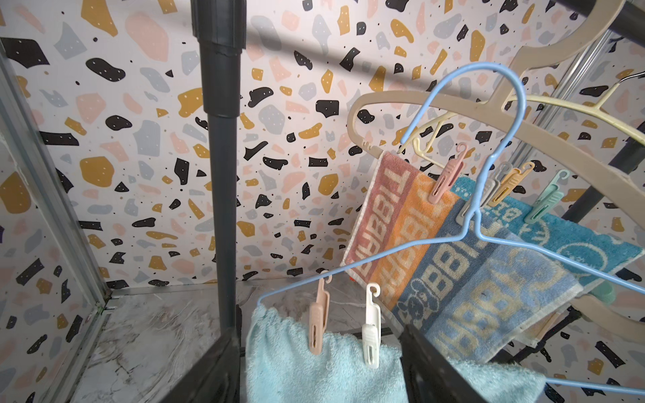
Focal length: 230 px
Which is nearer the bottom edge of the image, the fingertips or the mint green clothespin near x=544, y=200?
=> the fingertips
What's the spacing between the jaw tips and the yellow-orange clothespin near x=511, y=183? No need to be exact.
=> about 13 in
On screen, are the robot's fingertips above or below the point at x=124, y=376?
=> above
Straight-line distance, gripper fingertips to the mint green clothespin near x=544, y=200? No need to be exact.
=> about 14 in
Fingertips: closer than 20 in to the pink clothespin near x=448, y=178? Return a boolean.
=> true
